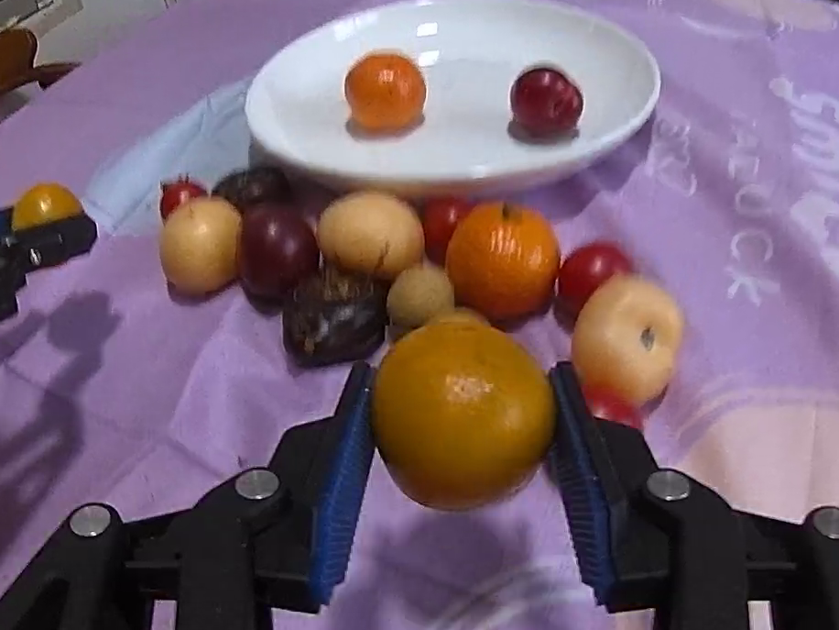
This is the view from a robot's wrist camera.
Input: How far is the dark wrinkled fruit located at x=333, y=316 from where the picture was taken? No need to be exact. Write numbers in words.
Output: Twenty-one centimetres
Input: Which has the larger distance to the camera, the white plate or the tangerine located at x=502, y=259?
Output: The white plate
Input: Estimate, in the real 3D scene, the distance from the white plate located at x=471, y=48 to the dark wrinkled fruit located at x=333, y=316. No need to be exact. Write numbers in words.
Output: Twenty-eight centimetres
Input: Can I get the width of the dark wrinkled fruit located at x=333, y=316? No need to be exact. Write numbers in words.
Output: Four centimetres
